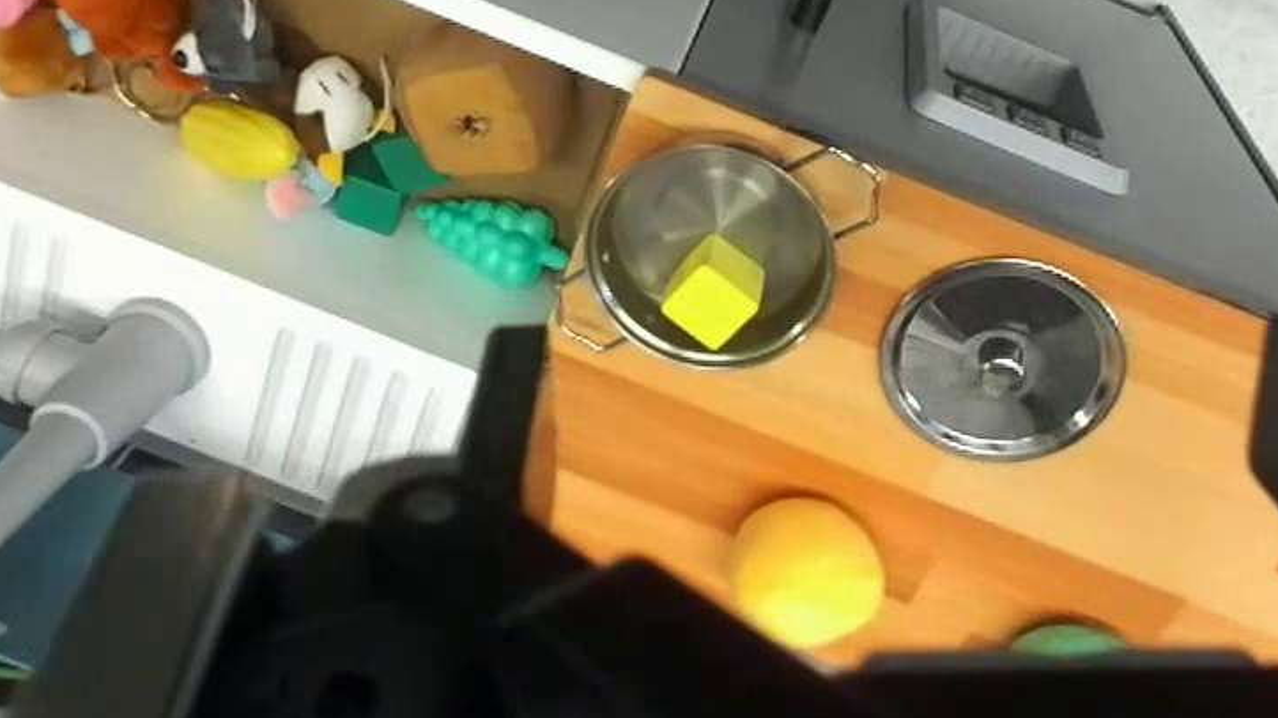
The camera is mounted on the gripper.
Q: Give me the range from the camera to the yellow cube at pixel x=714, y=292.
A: 51.8 cm
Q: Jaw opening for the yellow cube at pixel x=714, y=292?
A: 3.5 cm
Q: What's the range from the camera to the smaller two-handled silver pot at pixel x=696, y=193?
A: 52.3 cm
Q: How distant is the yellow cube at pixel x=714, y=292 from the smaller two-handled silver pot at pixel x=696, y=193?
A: 4.1 cm
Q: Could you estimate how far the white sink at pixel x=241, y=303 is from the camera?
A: 58.5 cm
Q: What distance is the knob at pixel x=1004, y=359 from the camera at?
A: 54.3 cm
